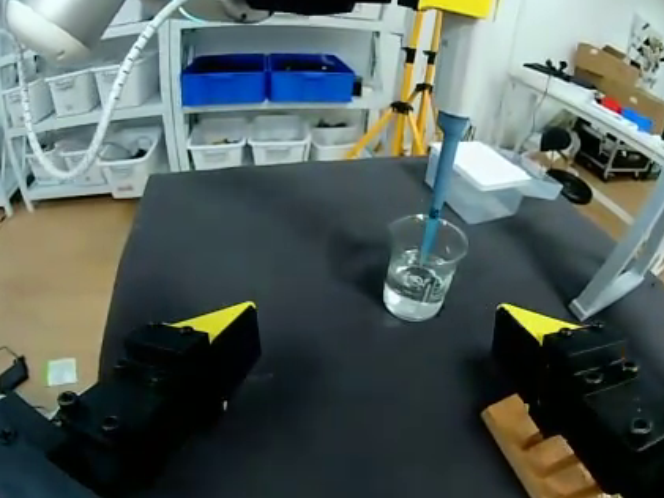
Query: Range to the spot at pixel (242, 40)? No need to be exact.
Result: About 1.69 metres.
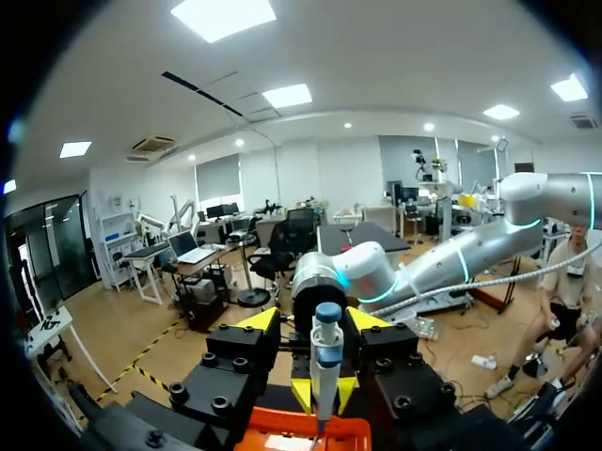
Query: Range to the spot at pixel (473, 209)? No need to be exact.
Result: About 3.00 metres.
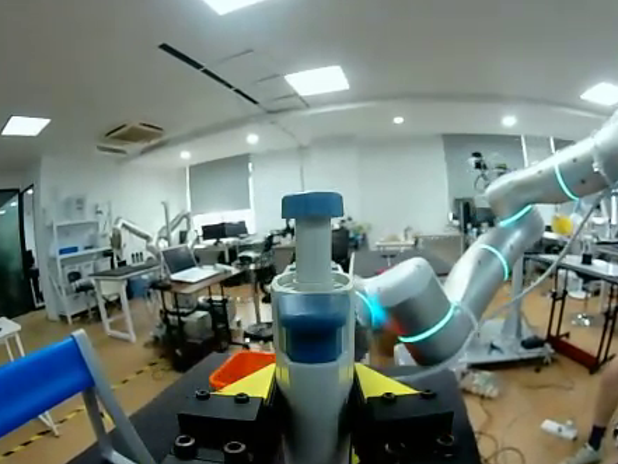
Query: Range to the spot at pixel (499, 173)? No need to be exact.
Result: About 1.91 metres.
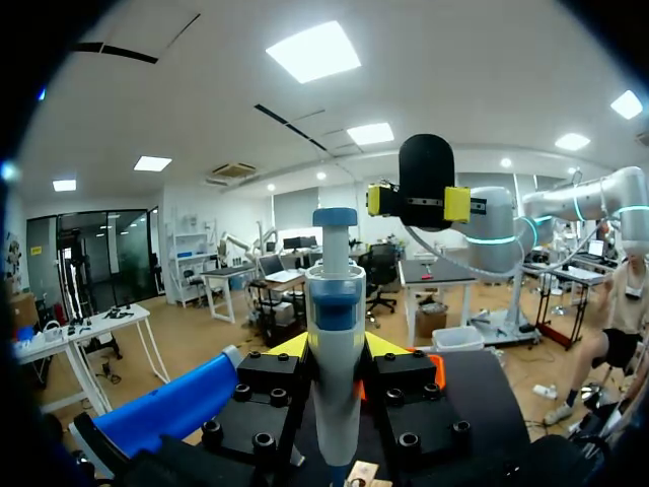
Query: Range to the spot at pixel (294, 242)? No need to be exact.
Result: About 5.93 metres.
